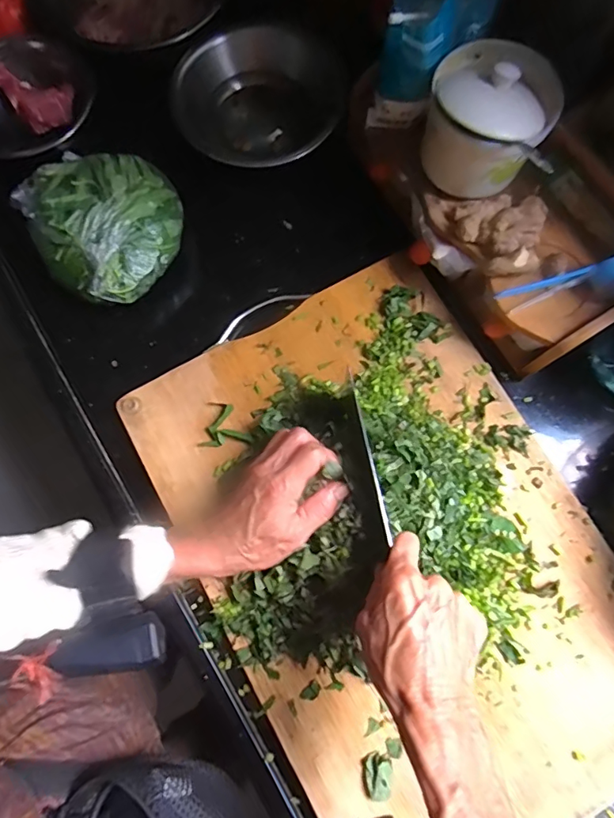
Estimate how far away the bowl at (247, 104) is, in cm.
53.6
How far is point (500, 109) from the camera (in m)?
0.368
